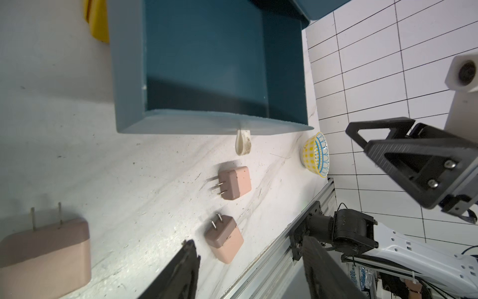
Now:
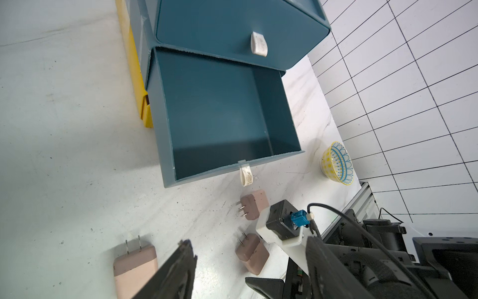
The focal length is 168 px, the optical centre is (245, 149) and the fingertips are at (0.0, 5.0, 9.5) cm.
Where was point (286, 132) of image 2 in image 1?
[292, 102]
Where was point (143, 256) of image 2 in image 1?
[64, 236]
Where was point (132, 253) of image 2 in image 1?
[44, 230]
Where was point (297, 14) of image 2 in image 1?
out of view
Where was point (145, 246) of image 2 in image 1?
[71, 220]
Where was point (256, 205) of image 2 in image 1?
[238, 184]
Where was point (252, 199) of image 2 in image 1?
[234, 176]
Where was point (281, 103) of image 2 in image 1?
[294, 64]
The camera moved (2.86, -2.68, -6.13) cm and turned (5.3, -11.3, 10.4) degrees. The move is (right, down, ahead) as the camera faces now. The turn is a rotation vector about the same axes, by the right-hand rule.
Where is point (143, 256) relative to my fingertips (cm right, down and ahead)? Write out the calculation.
In image 1: (64, 236)
Lens distortion: small
Corrected for the turn = (64, 236) rotated by (-5.3, 11.3, -10.4) degrees = (133, 266)
Disparity in x = 133 - 143 = -10 px
Pixels from centre = 133 - 245 = -112 px
Depth = (focal length · move right - pixels from centre · move ahead) / disparity = (168 · 2.86 - (-112) · (-6.13)) / (-10) = (480.48 - 686.56) / (-10) = -206.08 / (-10) = 20.6 cm
Right of the camera ≈ -12.6 cm
Down from the camera ≈ 12.3 cm
Offset = (right, down, depth) - fingertips = (-12.6, 12.3, 20.6) - (0.0, 5.0, 9.5) = (-12.6, 7.3, 11.1) cm
Would closing now pinch that exact spot? no
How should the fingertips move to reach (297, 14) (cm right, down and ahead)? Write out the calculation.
In image 1: out of view, so can't triangulate
Depth ≈ 15.8 cm
Right of the camera ≈ 4.8 cm
Down from the camera ≈ -12.0 cm
Offset = (right, down, depth) - fingertips = (4.8, -12.0, 15.8) - (0.0, 5.0, 9.5) = (4.8, -17.0, 6.3) cm
Would closing now pinch that exact spot? no
